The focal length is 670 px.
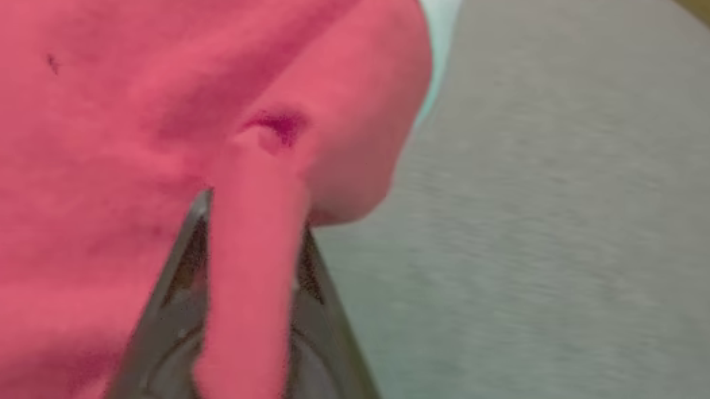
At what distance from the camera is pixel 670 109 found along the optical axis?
0.264 meters

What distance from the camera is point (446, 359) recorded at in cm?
16.2

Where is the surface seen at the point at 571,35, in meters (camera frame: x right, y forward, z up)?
(0.081, 0.268, 0.063)

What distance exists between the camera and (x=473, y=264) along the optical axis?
0.180 meters

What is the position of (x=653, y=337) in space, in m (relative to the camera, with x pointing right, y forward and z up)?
(0.077, 0.193, -0.036)

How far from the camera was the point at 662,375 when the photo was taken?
0.187 meters

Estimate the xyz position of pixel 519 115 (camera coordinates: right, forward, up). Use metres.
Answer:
(0.051, 0.223, 0.027)

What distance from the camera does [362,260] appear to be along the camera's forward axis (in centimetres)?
16.7

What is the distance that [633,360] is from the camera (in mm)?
186

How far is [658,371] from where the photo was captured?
18.8 centimetres

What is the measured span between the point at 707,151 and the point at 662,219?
0.173ft

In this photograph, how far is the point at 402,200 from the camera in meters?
0.182

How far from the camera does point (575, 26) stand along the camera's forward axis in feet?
0.897

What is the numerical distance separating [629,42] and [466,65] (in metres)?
0.091
